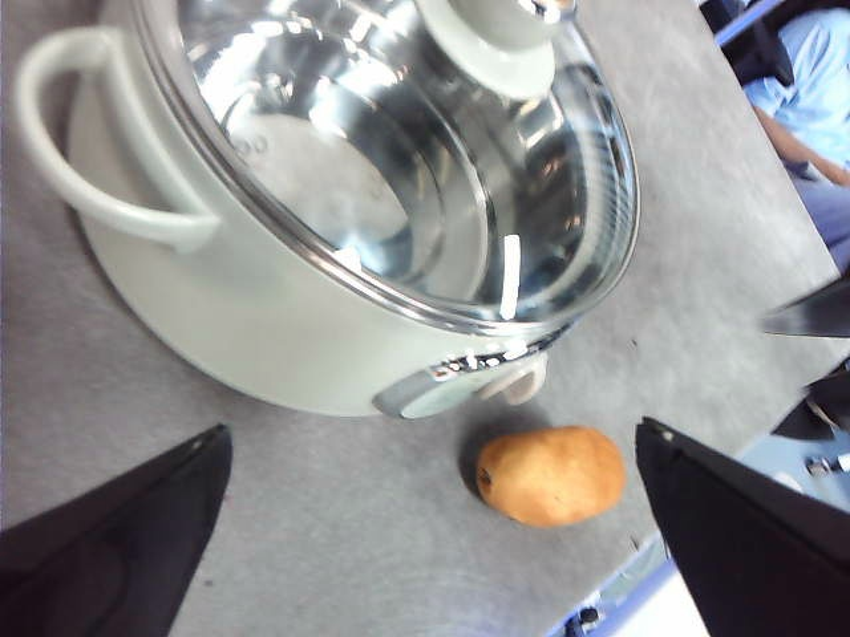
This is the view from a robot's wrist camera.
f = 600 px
In the wrist camera image, does the orange-brown oval potato at pixel <559, 477> need to be moved right or left to be at the pot at pixel <361, 202>?
left

The gripper should back off from the lid at pixel <470, 206>; which way should it move sideways?
left

I need the image direction: is the orange-brown oval potato at pixel <559, 477> up or down from the pot at pixel <361, 202> in this shot?
down

is the lid at pixel <470, 206> down or up from the orange-brown oval potato at pixel <559, 477> in the frame
up

